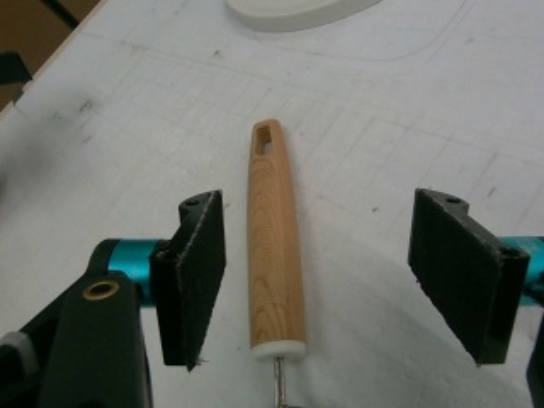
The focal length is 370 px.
distance from camera to the wooden handle at (x=274, y=250)? (in centimeters)
15.4 centimeters.
Does the wooden handle at (x=274, y=250) stretch wider than 5 centimeters? Return a boolean.
False
